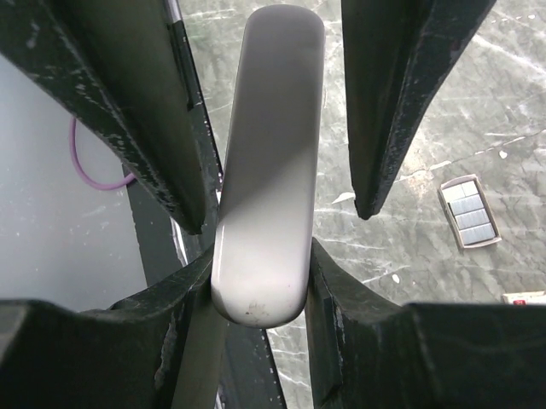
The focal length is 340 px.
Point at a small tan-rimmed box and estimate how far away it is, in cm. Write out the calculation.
Position in the image: (463, 199)
Edges: (455, 178), (481, 246)
Span in the image = sqrt((481 - 455)**2 + (246 - 178)**2) = 73 px
Real span ~ 6.1 cm
Distance from the camera = focal length * real span / span in the image = 340 * 6.1 / 73 = 28.4 cm
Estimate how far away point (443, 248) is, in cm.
29.4
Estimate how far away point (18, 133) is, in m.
0.459
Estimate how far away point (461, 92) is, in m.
0.306
